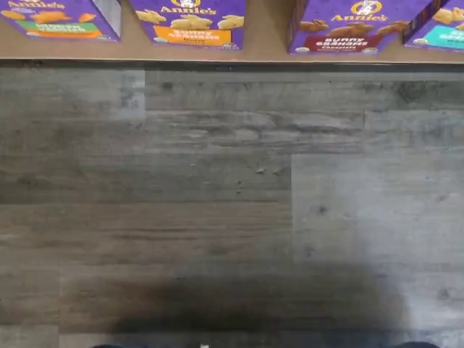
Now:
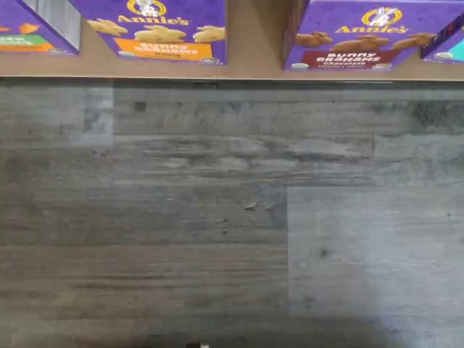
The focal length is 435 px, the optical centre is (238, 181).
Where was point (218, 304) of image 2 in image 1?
[233, 252]
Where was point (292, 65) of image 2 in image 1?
[296, 49]
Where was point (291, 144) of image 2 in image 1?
[294, 118]
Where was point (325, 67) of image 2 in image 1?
[323, 51]
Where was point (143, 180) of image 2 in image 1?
[170, 148]
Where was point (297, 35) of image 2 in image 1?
[301, 23]
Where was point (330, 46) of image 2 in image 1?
[327, 32]
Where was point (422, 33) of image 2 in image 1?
[399, 21]
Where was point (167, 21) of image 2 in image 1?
[199, 11]
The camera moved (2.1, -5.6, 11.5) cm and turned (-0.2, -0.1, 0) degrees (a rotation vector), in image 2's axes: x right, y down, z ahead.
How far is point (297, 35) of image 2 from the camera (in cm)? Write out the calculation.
In image 1: (301, 23)
Lens distortion: small
Without the rotation = (301, 23) rotated by (0.2, 0.1, 0) degrees = (302, 21)
Disparity in y = 21 - 35 = -14 px
Pixels from centre = 21 - 181 = -160 px
Depth = (focal length · move down - pixels from centre · move ahead) / disparity = (435 · (-5.6) - (-160) · 11.5) / (-14) = (-2436 - (-1840)) / (-14) = -596 / (-14) = 42.6 cm
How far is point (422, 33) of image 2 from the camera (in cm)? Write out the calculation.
In image 1: (399, 21)
Lens distortion: small
Without the rotation = (399, 21) rotated by (0.2, 0.1, 0) degrees = (400, 19)
Disparity in x = 400 - 422 = -22 px
Pixels from centre = 400 - 238 = 162 px
Depth = (focal length · move right - pixels from centre · move ahead) / disparity = (435 · 2.1 - 162 · 11.5) / (-22) = (913.5 - 1863) / (-22) = -949.5 / (-22) = 43.2 cm
